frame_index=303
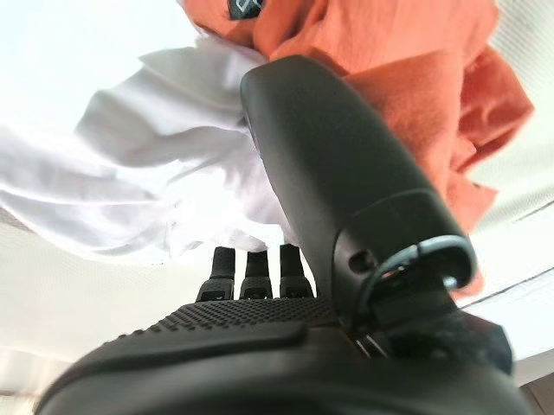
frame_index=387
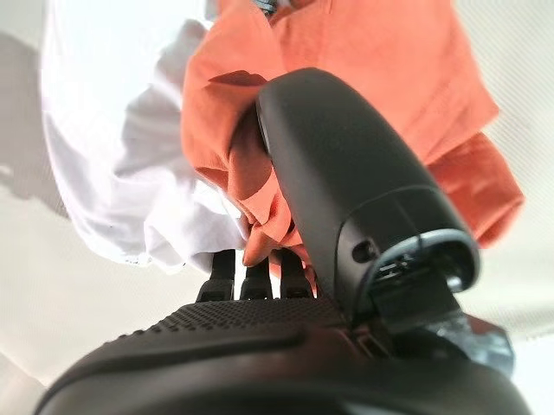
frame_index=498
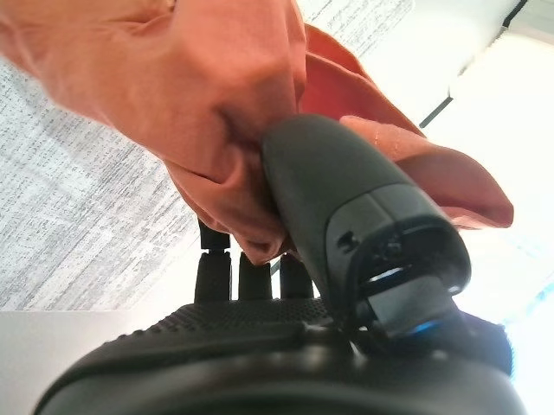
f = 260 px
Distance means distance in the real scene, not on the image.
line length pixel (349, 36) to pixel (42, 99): 93 cm.
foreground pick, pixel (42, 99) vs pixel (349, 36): Pixel (42, 99).
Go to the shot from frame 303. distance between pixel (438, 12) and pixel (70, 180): 21 cm.
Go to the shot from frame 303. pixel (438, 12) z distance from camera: 13 cm.
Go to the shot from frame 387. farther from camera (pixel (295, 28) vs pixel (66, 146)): Pixel (66, 146).
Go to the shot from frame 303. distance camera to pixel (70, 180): 15 cm.
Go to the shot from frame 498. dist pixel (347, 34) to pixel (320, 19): 14 cm.
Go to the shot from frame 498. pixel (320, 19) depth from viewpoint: 83 cm.
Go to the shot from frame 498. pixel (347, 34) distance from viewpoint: 92 cm.
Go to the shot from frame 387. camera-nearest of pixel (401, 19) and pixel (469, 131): Pixel (401, 19).
